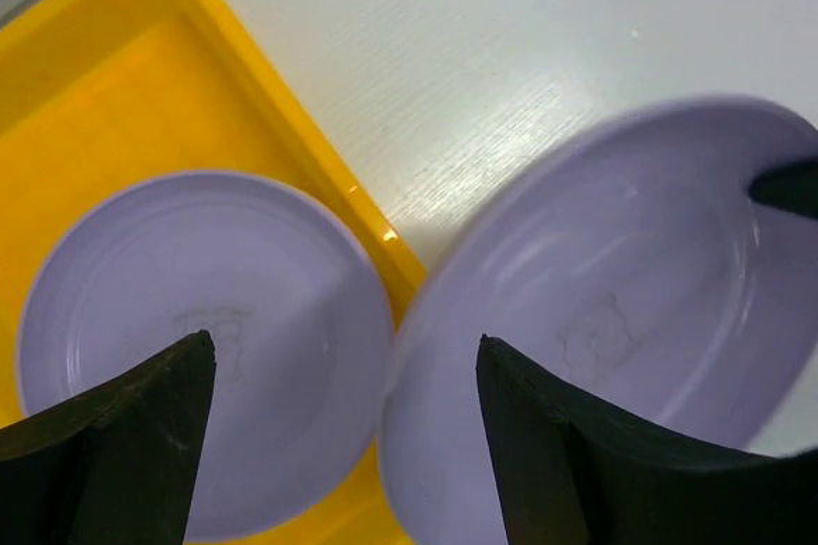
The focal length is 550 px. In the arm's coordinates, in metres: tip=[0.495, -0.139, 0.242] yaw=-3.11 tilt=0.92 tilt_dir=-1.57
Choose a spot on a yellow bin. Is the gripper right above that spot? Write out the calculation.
Yellow bin: at (17, 127)
Going straight down, the gripper lands at: (351, 328)
Offset right in the picture ≈ -0.215 m
Offset up in the picture ≈ 0.130 m
Picture right, in the arm's axes = (cos(yaw), sin(yaw)) = (cos(-3.11), sin(-3.11)) = (-1.000, -0.032)
Picture up, in the arm's axes = (-sin(yaw), cos(yaw)) = (0.032, -1.000)
Move = offset right * picture right + offset up * picture up = -0.215 * (-1.000, -0.032) + 0.130 * (0.032, -1.000) = (0.219, -0.123) m
New position = tip + move = (0.495, -0.139) + (0.219, -0.123) = (0.714, -0.262) m
Distance to move = sqrt(0.219^2 + (-0.123)^2) = 0.251 m
Lined up (within 0.02 m)? 0.251 >= 0.02, so no
